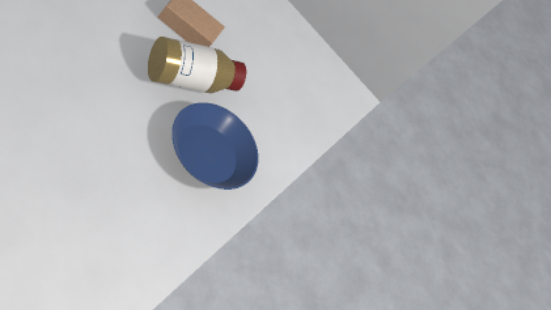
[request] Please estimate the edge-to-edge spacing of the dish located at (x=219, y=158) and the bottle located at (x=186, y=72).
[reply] 0.017 metres.
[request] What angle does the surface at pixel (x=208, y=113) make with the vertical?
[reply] 38°.
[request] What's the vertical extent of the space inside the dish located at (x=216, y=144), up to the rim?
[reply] 0.017 metres.
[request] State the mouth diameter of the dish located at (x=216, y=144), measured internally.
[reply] 0.089 metres.
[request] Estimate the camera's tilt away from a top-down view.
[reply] 44°.
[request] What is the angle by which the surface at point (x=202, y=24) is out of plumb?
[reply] 89°.
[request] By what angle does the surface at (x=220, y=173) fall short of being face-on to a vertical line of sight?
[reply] 1°.
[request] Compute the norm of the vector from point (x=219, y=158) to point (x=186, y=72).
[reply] 0.089 metres.
